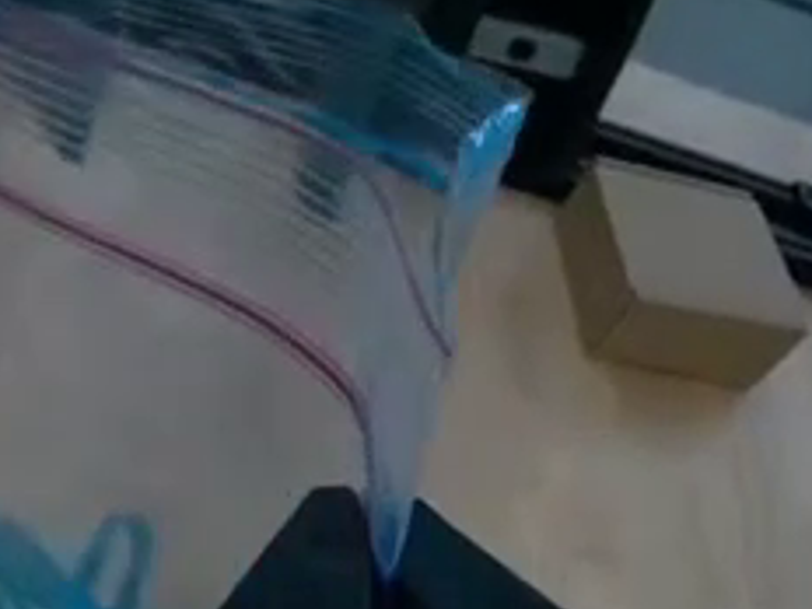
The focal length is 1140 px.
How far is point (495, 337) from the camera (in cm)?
60.5
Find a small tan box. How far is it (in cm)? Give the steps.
Pixel: (680, 288)
Opposite edges: (560, 250), (803, 304)
Span in pixels = √((803 − 560)² + (304 − 250)²) = 249 px
True span ≈ 13.1 cm
Depth = focal length × true span ÷ span in pixels = 1140 × 13.1 ÷ 249 = 60.0 cm
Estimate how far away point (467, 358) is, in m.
0.590
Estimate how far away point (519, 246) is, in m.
0.662
